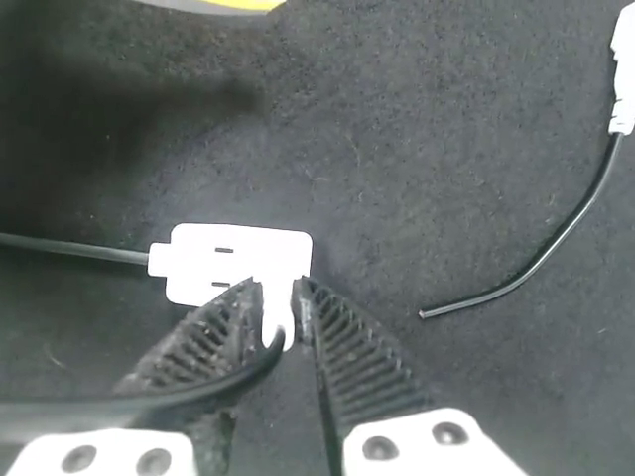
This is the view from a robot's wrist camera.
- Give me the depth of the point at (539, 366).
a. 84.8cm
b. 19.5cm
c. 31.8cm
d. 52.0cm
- b
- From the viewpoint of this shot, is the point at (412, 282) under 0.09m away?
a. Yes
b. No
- b
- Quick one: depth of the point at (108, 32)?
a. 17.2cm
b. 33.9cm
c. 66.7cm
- a
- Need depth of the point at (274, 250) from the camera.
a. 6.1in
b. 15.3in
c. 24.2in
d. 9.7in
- a
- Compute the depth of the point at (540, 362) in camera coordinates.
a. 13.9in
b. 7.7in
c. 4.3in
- b
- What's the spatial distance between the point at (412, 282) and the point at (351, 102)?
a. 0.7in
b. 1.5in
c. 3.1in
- c
